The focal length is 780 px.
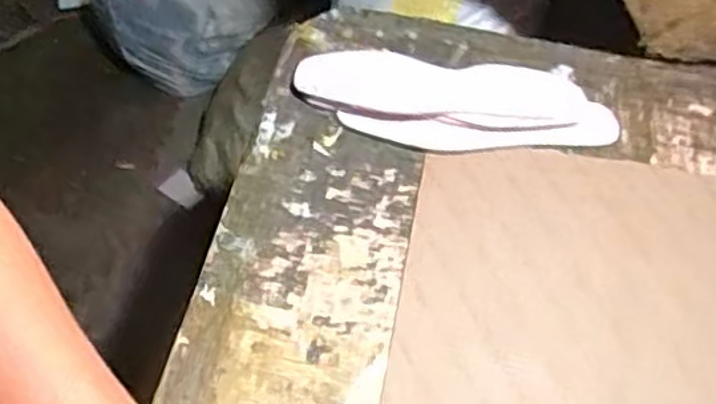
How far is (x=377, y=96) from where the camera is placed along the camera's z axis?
27.31 inches

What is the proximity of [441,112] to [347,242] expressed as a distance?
0.496 feet

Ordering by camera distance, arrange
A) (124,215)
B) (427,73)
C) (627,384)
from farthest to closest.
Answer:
(124,215) → (427,73) → (627,384)

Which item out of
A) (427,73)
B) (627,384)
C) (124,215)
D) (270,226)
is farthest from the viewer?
(124,215)

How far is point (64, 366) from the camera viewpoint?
352 millimetres

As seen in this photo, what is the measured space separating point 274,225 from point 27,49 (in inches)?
53.02

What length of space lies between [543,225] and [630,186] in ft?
0.295

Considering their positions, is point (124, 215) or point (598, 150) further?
point (124, 215)

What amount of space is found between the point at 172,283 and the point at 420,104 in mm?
817

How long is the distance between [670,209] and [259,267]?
345 mm

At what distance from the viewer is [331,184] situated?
0.658m

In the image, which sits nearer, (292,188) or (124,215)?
(292,188)

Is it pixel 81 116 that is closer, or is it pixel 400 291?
pixel 400 291

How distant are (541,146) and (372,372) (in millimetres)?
257

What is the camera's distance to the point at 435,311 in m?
0.603

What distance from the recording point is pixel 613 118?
2.332 ft

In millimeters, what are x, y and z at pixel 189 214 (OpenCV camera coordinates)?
(-314, 23, 1451)

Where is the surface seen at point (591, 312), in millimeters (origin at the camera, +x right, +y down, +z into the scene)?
(180, 85, 604)

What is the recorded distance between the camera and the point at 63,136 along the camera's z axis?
159.3cm

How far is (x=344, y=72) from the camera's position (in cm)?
70.7

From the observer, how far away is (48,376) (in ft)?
1.136

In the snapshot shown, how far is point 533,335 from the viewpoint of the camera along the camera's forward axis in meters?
0.593

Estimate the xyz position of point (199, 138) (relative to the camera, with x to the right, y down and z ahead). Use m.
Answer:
(-0.304, -0.121, 1.498)
